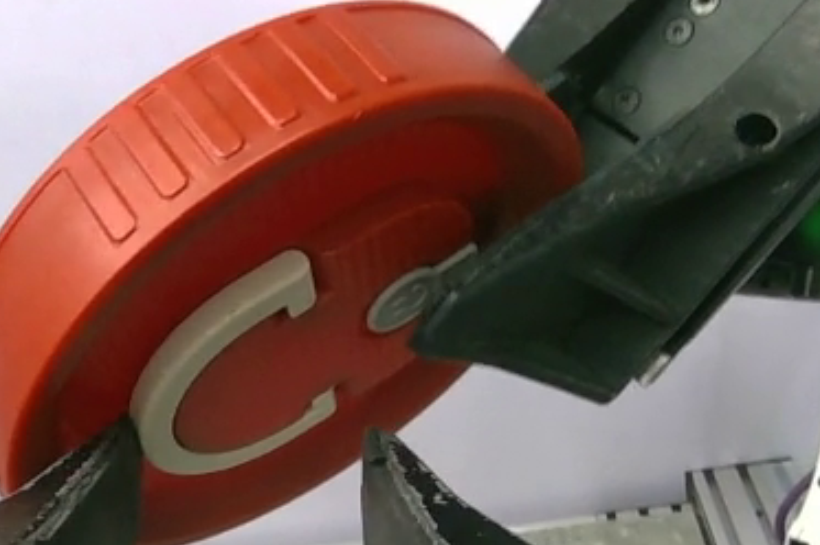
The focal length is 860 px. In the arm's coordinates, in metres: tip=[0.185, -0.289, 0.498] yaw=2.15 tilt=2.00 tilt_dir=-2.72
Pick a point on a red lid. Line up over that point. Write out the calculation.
Red lid: pixel (205, 277)
Where the gripper would land: (253, 446)
Error right in the image ≈ 0.006 m, after correcting for the viewing angle (in raw pixels, the point is left of the landing spot)
Error up in the image ≈ -0.010 m, after correcting for the viewing angle (in raw pixels, the point is above the landing spot)
Image right, in the arm's axes = (cos(yaw), sin(yaw)) = (cos(2.15), sin(2.15)) = (-0.547, 0.837)
Image up, in the arm's axes = (-sin(yaw), cos(yaw)) = (-0.837, -0.547)
Move = error right × image right + error up × image up = 0.006 × (-0.547, 0.837) + (-0.010) × (-0.837, -0.547) = (0.005, 0.010) m
Goal = tip + move = (0.185, -0.289) + (0.005, 0.010) = (0.190, -0.279) m
Length of the move = √(0.005² + 0.010²) = 0.011 m
Lined up before the move (within 0.02 m)? 0.011 < 0.02, so yes
